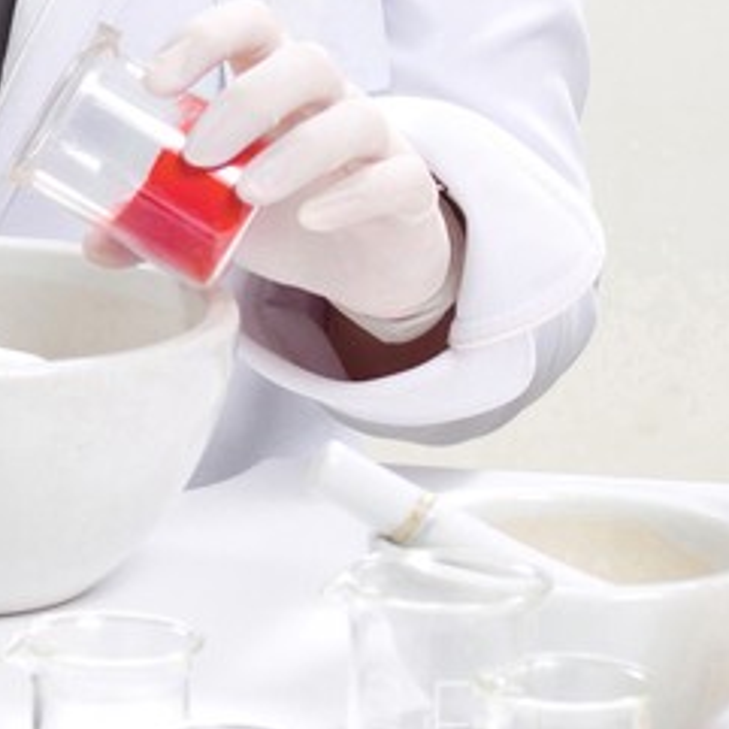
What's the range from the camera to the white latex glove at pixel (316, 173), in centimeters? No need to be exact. That's 160 centimeters.
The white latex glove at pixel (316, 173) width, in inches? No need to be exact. 4 inches, roughly.
